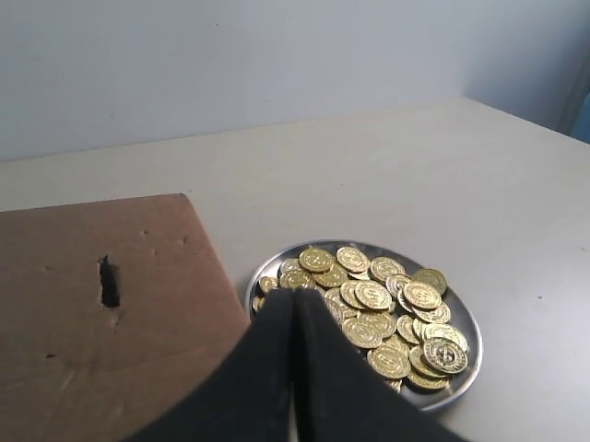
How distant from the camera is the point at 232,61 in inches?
26.70

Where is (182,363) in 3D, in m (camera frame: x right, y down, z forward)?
(-0.053, 0.078, 0.218)

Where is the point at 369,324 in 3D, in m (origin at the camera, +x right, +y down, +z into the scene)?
(0.065, 0.107, 0.390)

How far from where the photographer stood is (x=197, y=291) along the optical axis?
0.856ft

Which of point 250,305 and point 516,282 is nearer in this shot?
point 250,305

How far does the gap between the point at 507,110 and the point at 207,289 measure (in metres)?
1.142

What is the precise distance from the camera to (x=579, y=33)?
1.182m

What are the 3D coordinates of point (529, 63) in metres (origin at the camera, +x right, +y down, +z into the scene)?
(0.580, -0.337, 1.125)

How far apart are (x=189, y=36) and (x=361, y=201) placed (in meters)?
0.325

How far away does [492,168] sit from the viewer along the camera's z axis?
720 millimetres

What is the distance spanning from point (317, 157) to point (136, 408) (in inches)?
20.55

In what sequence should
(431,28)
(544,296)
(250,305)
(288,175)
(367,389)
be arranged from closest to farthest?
(367,389)
(250,305)
(544,296)
(288,175)
(431,28)

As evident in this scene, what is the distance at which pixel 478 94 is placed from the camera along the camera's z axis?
3.531ft

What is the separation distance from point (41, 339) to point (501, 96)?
1.159 metres

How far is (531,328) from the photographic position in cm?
41.8

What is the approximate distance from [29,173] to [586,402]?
614mm

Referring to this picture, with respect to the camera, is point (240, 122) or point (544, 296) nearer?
point (544, 296)

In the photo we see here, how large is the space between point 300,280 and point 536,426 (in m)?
0.212

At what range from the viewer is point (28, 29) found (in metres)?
0.519

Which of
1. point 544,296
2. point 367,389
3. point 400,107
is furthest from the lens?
point 400,107

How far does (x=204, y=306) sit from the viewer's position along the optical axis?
9.91 inches

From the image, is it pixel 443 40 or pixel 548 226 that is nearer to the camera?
pixel 548 226

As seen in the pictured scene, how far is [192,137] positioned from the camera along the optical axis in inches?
27.43
